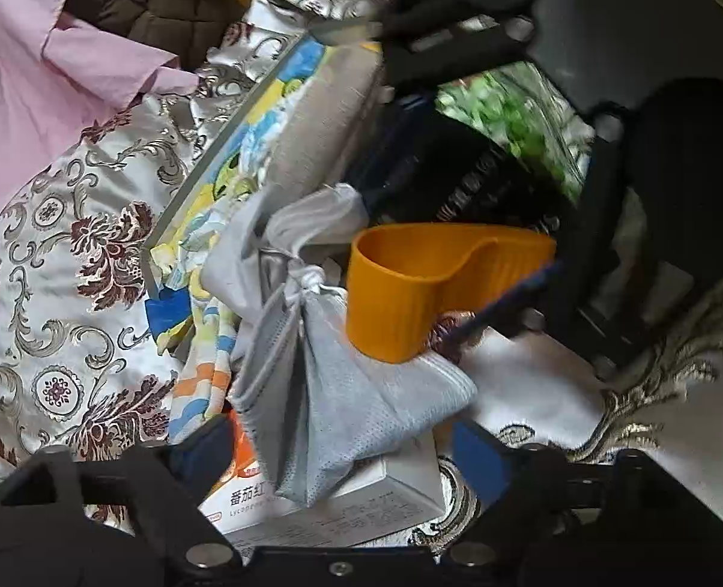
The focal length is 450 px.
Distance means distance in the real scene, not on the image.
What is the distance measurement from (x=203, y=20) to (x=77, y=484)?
0.831 meters

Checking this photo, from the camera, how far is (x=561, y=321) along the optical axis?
0.123 metres

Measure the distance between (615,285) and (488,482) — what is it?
62 millimetres

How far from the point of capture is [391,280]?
15.2 centimetres

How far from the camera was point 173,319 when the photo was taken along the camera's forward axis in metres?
0.352

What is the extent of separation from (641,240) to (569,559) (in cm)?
8.0

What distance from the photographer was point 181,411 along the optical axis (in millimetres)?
231

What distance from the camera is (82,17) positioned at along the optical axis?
2.010ft

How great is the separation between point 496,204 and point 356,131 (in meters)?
0.078

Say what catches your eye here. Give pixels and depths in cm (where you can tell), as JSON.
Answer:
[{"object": "floral satin cloth", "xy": [55, 288], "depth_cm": 49.1}, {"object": "grey face mask", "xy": [337, 391], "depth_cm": 15.4}, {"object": "orange looped band", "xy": [427, 282]}, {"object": "green patterned bag", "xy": [511, 108], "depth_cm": 20.8}, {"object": "black packet", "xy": [469, 186], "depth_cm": 19.4}, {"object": "striped sock", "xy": [199, 385], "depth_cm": 22.2}]

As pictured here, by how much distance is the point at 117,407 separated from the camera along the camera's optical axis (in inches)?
13.74

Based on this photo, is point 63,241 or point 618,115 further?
point 63,241

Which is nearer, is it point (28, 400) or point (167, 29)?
point (28, 400)

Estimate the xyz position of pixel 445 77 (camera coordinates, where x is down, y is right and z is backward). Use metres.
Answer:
(-0.071, 0.028, -0.134)

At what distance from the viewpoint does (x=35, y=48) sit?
1.876ft

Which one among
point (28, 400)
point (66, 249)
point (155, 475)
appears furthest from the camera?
point (66, 249)

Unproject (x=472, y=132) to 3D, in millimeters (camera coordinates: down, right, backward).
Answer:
(-72, 49, -186)

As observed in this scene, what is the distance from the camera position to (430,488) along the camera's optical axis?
16.0cm
